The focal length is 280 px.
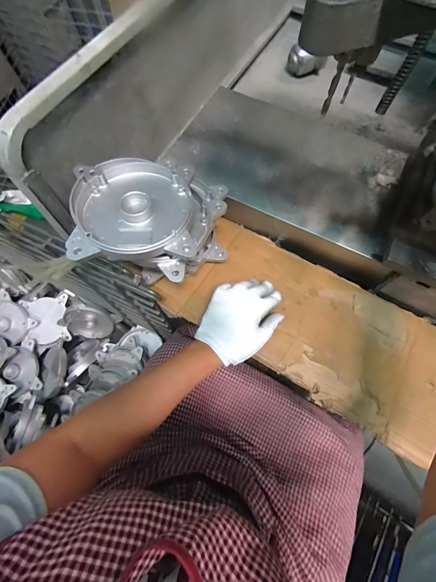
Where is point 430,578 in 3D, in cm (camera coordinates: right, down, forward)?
(14.1, 19.1, 18.6)

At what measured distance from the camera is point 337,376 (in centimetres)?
41.8

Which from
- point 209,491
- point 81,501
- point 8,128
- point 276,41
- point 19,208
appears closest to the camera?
point 81,501

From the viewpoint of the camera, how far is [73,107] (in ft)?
1.230

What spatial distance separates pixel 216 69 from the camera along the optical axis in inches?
26.12

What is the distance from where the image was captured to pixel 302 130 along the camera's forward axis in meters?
0.546

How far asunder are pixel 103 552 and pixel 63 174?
442mm

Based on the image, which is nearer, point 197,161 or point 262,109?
point 197,161

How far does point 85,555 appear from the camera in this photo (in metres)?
0.204

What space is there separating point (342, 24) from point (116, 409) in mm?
406

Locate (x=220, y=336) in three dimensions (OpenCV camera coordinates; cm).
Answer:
(0.4, 6.7, 40.7)

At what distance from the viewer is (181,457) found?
0.450m

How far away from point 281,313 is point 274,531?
0.323 meters

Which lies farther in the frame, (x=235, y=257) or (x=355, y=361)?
(x=235, y=257)

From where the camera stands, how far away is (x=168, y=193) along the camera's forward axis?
37.1cm

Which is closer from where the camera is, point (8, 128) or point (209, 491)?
point (8, 128)

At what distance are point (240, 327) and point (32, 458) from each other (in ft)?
0.917

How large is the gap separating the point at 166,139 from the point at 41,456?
60.1 cm

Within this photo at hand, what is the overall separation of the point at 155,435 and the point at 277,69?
0.999 meters

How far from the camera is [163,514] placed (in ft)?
0.823

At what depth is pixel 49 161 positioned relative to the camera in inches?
15.06

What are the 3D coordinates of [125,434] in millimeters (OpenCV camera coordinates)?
(-114, 177, 346)

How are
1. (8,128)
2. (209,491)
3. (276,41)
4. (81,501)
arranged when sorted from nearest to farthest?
1. (81,501)
2. (8,128)
3. (209,491)
4. (276,41)
